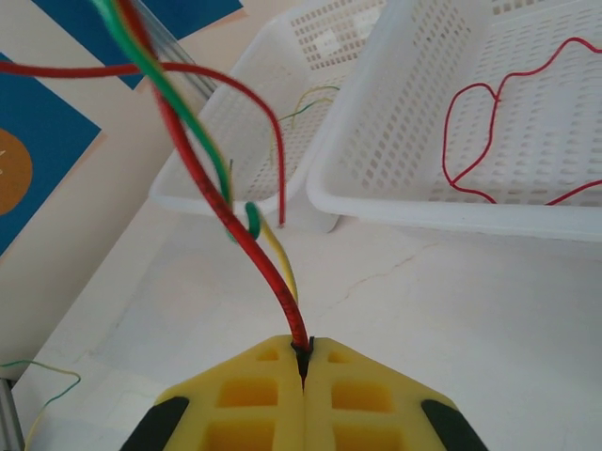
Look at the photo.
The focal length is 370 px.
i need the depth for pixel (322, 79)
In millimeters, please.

568 millimeters

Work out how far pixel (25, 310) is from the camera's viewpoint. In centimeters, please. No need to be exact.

69 centimeters

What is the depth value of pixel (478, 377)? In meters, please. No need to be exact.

0.24 meters

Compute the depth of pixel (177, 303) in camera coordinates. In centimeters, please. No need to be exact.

48 centimeters

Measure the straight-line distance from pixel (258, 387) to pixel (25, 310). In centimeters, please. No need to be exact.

81 centimeters

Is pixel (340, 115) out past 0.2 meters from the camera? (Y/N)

Y

